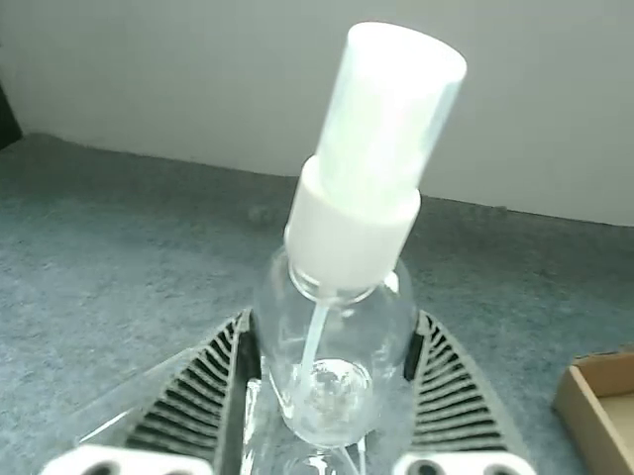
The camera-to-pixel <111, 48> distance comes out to 530 millimetres.
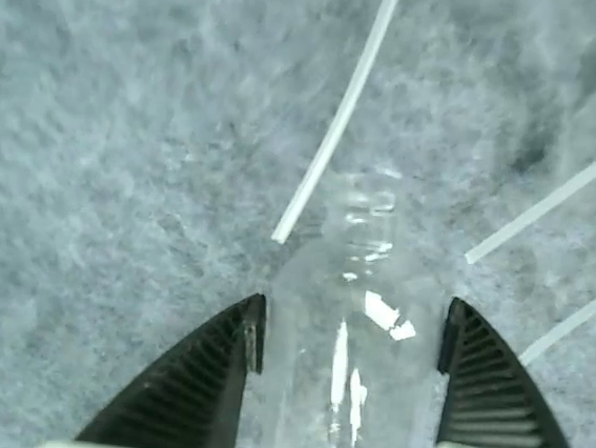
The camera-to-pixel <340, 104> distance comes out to 118 millimetres.
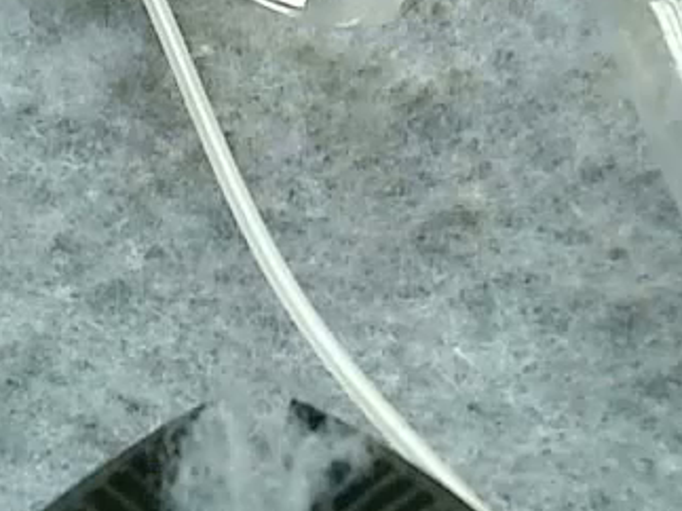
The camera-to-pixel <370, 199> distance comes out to 141 millimetres.
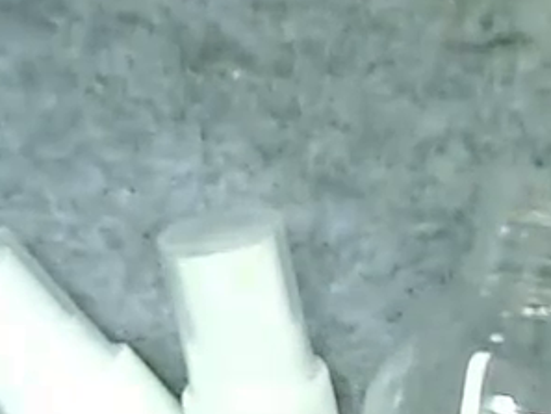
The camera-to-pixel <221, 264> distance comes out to 116 millimetres.
